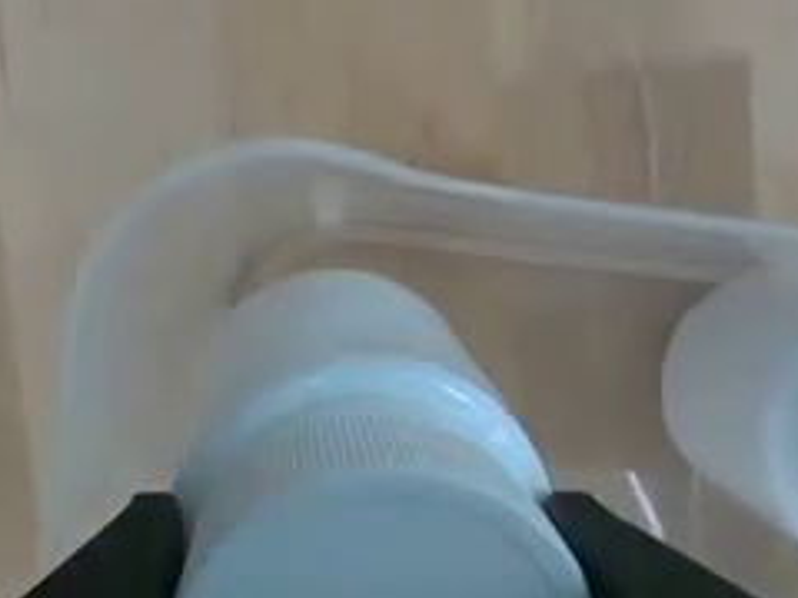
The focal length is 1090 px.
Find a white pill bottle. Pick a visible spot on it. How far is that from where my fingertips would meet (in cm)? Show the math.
Where the fingertips would meet: pixel (387, 551), depth ~ 10.9 cm
White pill bottle: pixel (337, 443), depth ~ 8.8 cm
Ahead = object depth - fingertip depth = 8.8 - 10.9 = -2.1 cm
Right of the fingertips ~ -0.6 cm
Down from the fingertips ~ -1.2 cm
Straight-line distance = sqrt(ahead**2 + right**2 + down**2) = sqrt((-2.1)**2 + (-0.6)**2 + (-1.2)**2) = 2.5 cm
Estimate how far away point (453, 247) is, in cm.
19.0
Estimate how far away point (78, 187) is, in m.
0.192
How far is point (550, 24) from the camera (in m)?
0.182
